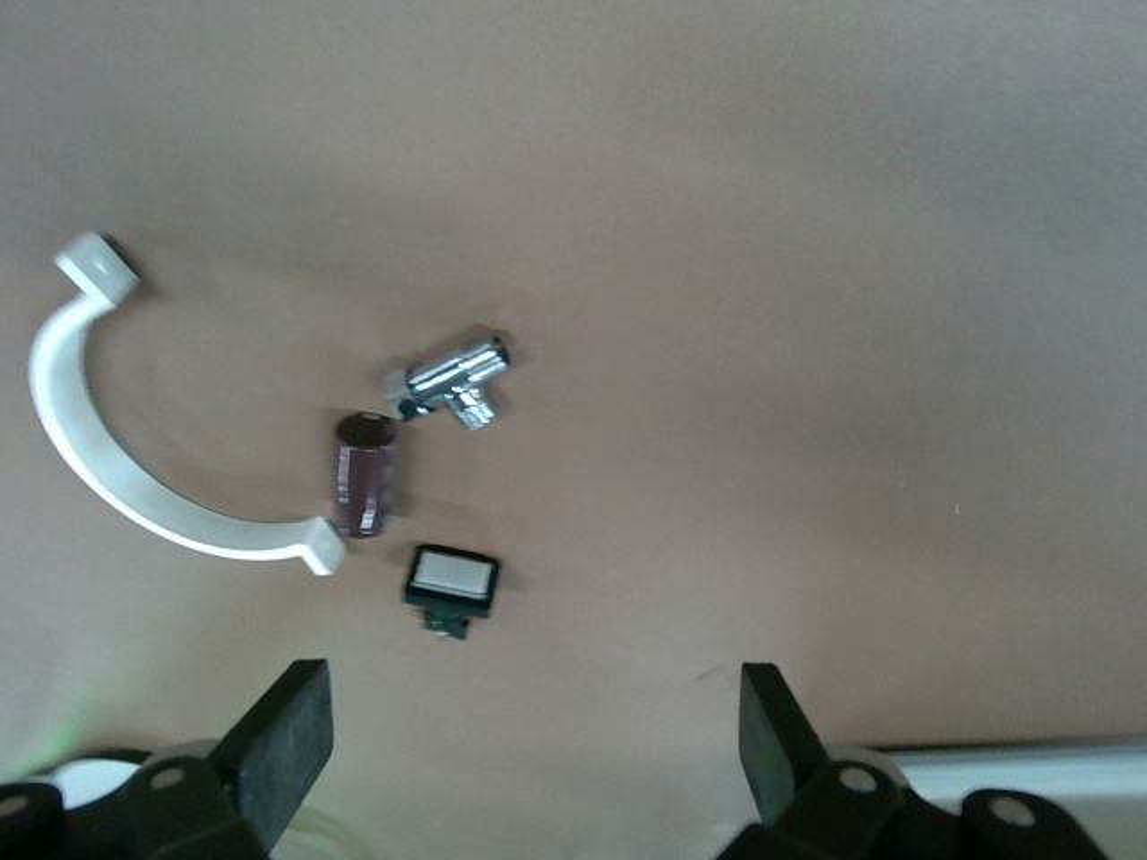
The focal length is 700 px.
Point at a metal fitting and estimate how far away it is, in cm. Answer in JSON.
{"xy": [457, 380], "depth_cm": 31.5}
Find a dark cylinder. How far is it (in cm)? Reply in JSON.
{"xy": [364, 473], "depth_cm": 34.2}
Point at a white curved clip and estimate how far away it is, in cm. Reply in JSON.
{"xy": [128, 484], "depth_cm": 37.3}
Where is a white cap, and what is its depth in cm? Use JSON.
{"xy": [450, 584], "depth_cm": 38.3}
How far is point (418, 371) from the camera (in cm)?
31.9
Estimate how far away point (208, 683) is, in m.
0.49
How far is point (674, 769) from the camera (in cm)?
51.7
